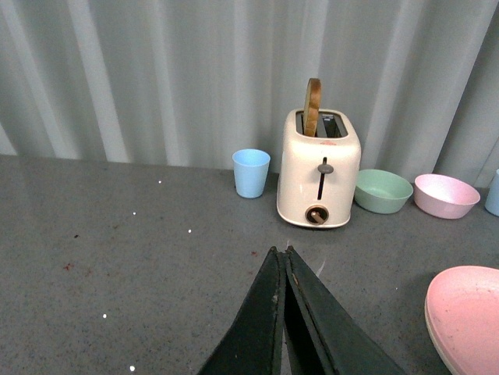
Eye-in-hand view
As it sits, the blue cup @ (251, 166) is 81 mm tall.
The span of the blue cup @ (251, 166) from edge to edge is 67 mm.
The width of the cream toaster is 125 mm.
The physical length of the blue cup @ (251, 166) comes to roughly 106 mm.
